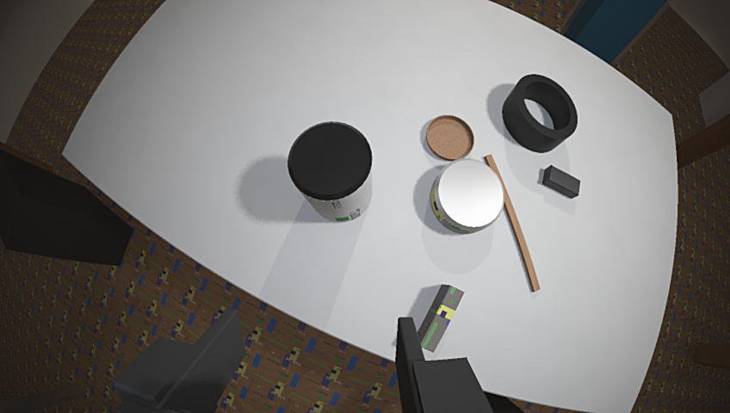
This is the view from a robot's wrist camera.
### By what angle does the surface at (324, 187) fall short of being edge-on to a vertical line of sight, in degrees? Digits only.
90

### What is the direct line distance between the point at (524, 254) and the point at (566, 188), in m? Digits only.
0.108

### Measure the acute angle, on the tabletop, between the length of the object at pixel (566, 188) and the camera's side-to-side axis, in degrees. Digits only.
22

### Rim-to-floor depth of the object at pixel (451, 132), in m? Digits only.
0.008

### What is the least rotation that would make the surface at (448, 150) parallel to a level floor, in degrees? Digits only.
0

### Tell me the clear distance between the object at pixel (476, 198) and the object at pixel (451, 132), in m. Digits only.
0.007

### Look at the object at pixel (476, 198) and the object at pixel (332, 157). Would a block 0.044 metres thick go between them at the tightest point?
yes

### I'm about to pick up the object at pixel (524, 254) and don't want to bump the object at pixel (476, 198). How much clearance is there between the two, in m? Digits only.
0.008

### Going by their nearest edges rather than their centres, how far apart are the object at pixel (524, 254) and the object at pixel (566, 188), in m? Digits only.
0.061

